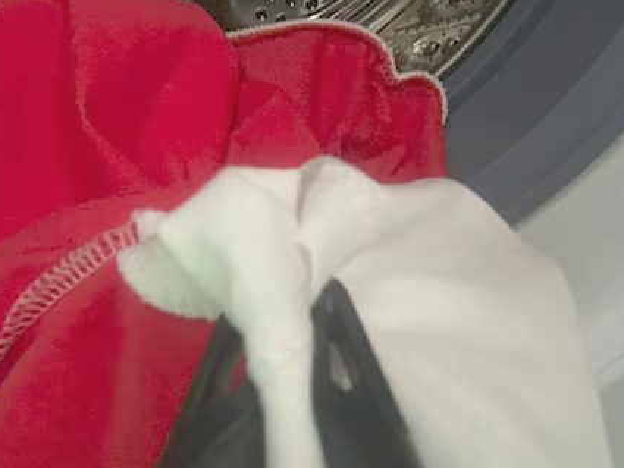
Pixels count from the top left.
Operator: How far off is the spot at (52, 50) from whoever took this picture? Report lengths in centimeters. Number only.
Robot: 20.0
Operator: For the log: distance between the spot at (128, 84) and the spot at (52, 50)? Report lengths in centimeters. Number only.
Robot: 2.4
Operator: does the spot at (128, 84) exceed 9.5 cm in distance from the camera
Robot: Yes.
Operator: Any idea how far the spot at (75, 269) is from the spot at (519, 374)? Report lengths in centimeters. Number only.
Robot: 8.5
Operator: Need to know the nearer one: the spot at (65, 248) or the spot at (620, 242).
Robot: spot at (65, 248)
Operator: The spot at (382, 81) — depth? Report lengths in centimeters. Number only.
Robot: 23.9
Operator: Guess how far the spot at (75, 269) is from the lens. Report lengths in centimeters. Number only.
Robot: 14.0
Operator: What's the z-distance of the spot at (519, 374) from the camera? Report lengths in centimeters. Number only.
Robot: 10.8
